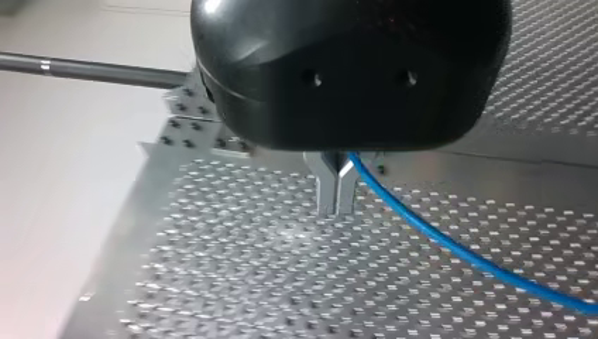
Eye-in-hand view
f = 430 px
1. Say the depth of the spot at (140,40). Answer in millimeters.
1819 mm
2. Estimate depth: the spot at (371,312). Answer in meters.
0.40 m
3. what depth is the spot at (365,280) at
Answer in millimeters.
423 mm
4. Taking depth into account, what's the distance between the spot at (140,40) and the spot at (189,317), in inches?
67 in
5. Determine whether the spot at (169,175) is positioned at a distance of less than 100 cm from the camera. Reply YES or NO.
YES
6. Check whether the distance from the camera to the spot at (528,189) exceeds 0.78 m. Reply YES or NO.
NO
